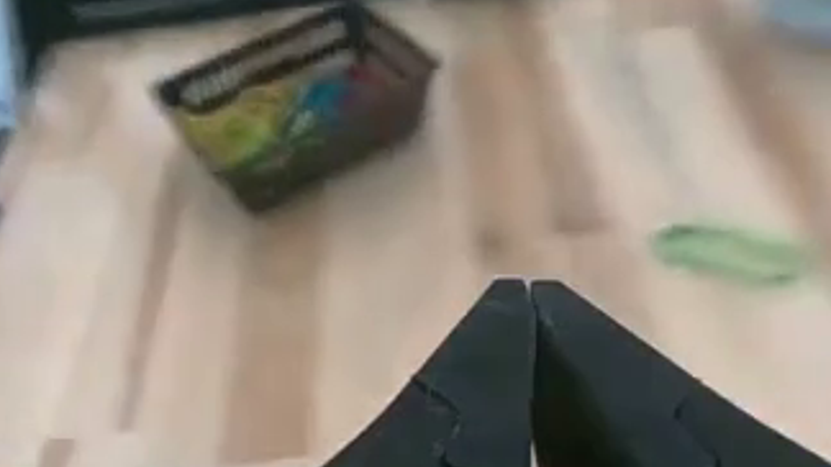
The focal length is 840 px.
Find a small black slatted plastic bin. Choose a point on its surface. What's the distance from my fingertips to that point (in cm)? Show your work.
Where the fingertips would meet: at (532, 310), depth ≈ 10.9 cm
Small black slatted plastic bin: at (255, 109), depth ≈ 54.3 cm
Forward = object depth - fingertip depth = 54.3 - 10.9 = 43.4 cm
Right of the fingertips ≈ -13.8 cm
Down from the fingertips ≈ -5.7 cm
Distance = sqrt(forward^2 + right^2 + down^2) = sqrt(43.4^2 + (-13.8)^2 + (-5.7)^2) = 45.9 cm
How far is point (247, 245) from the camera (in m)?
0.490
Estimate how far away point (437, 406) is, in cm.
7.0
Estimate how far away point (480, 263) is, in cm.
46.0
